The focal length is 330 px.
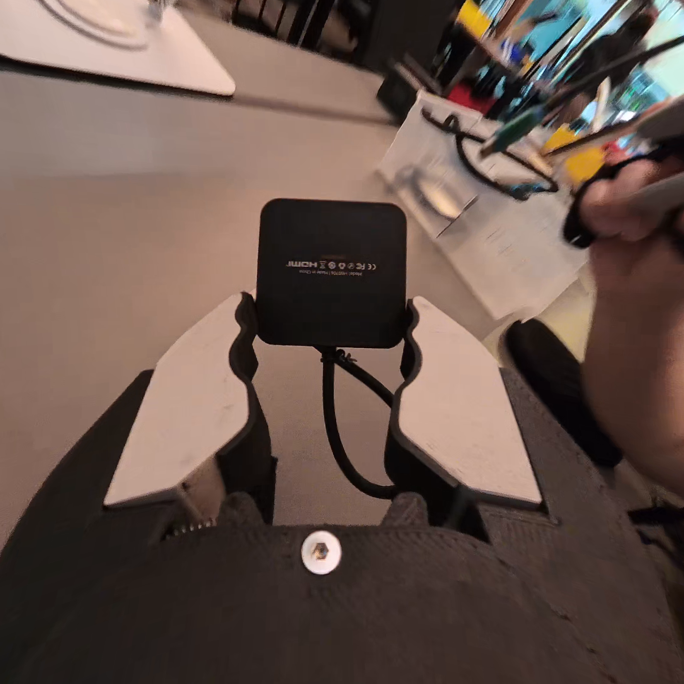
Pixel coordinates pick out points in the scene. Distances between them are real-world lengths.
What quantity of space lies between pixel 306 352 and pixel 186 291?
0.090 metres

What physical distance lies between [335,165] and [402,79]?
354mm

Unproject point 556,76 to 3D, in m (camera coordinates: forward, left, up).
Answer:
(4.336, -2.880, 3.577)

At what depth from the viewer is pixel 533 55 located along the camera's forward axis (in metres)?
4.434

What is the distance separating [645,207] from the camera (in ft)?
0.544

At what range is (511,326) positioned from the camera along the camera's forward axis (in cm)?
43.5

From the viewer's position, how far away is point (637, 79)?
14.513ft

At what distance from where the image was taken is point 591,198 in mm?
210

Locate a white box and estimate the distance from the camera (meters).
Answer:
(480, 220), 0.393 meters

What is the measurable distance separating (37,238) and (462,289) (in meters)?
0.408

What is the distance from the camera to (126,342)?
0.583 ft

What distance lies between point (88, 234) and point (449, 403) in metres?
0.225

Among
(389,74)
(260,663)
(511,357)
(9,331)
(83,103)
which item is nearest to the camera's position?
(260,663)

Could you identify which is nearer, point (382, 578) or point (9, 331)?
point (382, 578)

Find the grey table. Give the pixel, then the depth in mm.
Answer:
[63,224], 187 mm

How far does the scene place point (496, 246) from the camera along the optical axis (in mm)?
395

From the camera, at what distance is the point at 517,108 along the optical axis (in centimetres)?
444.2

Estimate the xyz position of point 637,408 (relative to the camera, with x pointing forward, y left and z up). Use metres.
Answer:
(0.332, -0.282, -0.061)

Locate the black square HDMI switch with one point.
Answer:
(332, 271)

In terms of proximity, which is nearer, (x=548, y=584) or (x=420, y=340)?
(x=548, y=584)
